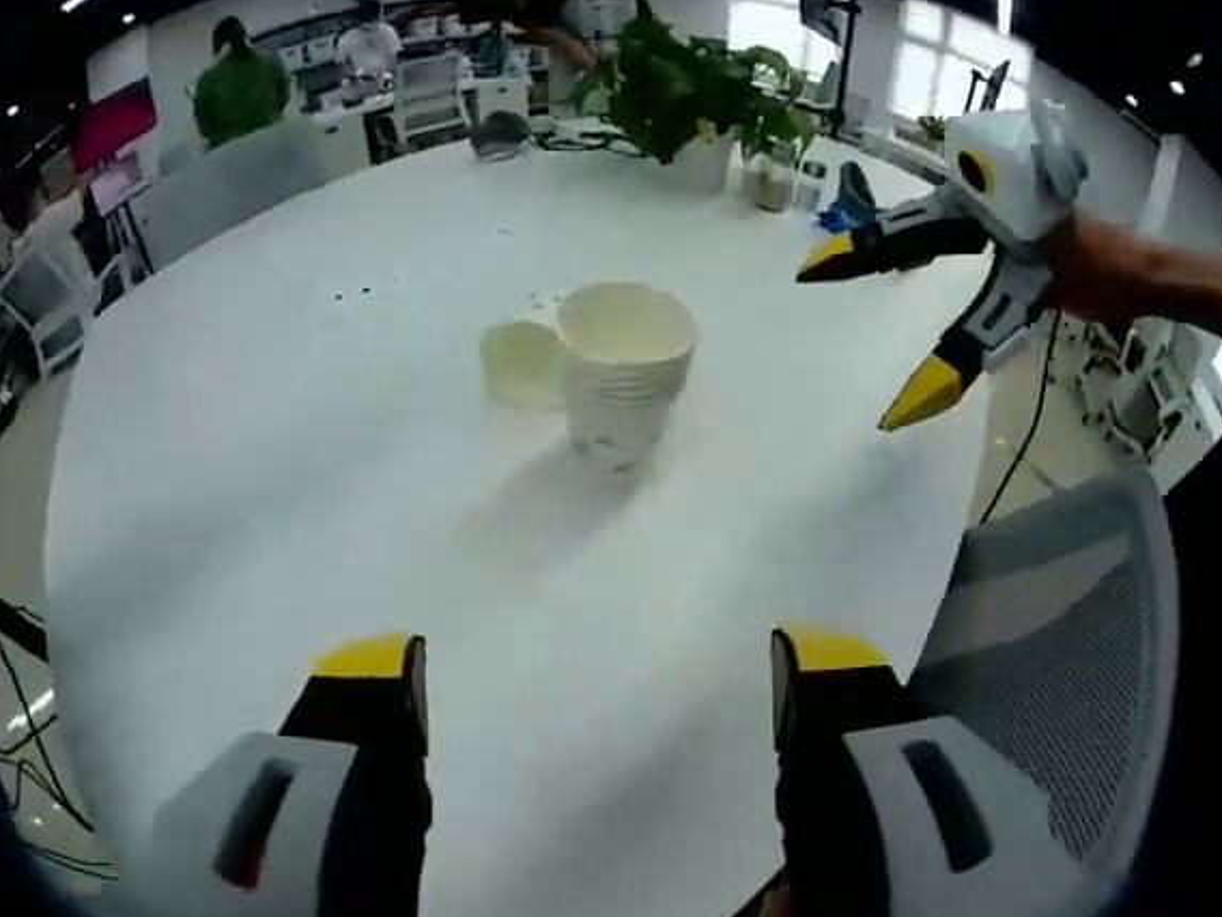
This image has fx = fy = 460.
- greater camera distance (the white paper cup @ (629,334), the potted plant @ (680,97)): The potted plant.
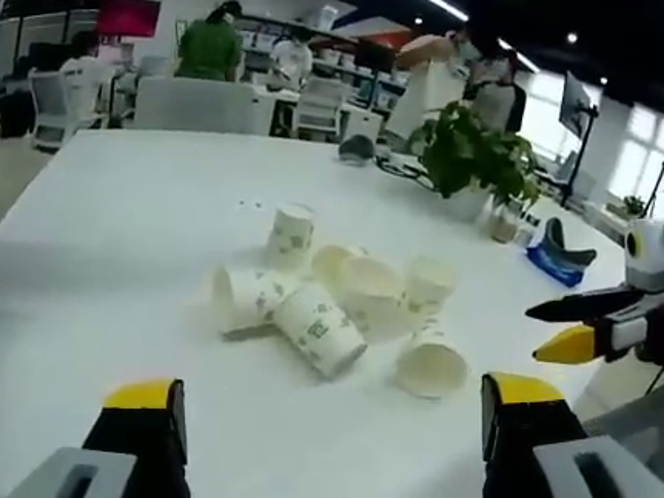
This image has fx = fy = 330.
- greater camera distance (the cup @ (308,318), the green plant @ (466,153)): The green plant.
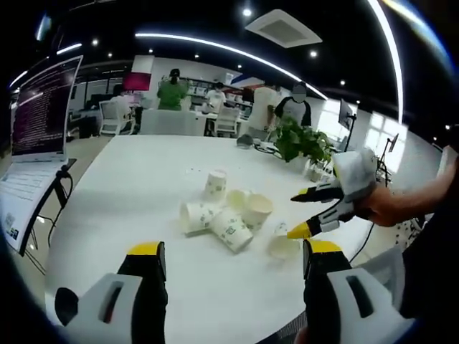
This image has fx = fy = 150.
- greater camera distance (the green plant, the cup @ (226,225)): The green plant.
